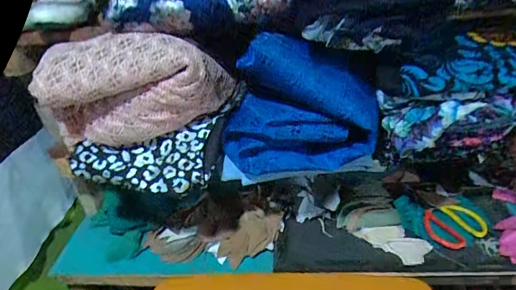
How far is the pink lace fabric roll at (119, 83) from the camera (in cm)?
64.5
